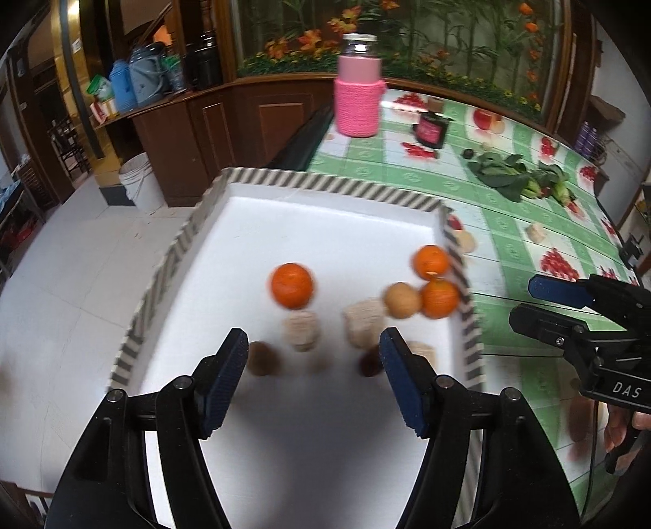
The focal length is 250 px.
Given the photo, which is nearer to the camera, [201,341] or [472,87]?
[201,341]

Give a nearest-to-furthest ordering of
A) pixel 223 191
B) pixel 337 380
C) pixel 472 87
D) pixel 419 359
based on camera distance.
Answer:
pixel 419 359, pixel 337 380, pixel 223 191, pixel 472 87

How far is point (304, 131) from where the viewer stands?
397 mm

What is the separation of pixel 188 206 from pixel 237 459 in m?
1.642

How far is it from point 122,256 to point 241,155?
0.968m

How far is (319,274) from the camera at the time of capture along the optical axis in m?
0.201

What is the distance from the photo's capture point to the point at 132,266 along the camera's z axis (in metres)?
1.172

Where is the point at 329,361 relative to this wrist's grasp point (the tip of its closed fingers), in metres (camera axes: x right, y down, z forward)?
(0.011, 0.028, 0.028)

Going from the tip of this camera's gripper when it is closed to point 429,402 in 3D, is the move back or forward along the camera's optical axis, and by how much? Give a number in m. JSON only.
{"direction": "back", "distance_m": 0.065}

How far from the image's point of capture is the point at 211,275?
0.635 ft

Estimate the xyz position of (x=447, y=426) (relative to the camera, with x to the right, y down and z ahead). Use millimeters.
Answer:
(38, 45, 52)

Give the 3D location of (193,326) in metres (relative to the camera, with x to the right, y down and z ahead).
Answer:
(-0.088, 0.044, 0.166)

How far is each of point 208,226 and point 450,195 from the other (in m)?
0.289

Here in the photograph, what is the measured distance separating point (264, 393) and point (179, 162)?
1.468m

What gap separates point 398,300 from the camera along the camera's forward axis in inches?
6.52

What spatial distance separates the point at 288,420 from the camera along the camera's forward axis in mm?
134

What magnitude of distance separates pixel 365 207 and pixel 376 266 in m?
0.064

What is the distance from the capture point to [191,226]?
0.184m

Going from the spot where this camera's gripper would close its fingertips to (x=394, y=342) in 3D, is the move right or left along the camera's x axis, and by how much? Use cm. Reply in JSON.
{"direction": "right", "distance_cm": 3.5}

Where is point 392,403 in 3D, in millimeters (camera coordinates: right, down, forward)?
(51, 88, 140)

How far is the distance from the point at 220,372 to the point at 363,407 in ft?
0.334

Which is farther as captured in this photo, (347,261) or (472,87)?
(472,87)

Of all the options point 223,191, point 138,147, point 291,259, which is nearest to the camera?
point 291,259

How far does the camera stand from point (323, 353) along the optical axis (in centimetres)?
16.2

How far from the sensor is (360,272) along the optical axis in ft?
0.667

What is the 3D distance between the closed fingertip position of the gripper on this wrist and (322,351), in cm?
3.9

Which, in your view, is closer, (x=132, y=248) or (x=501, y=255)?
(x=501, y=255)
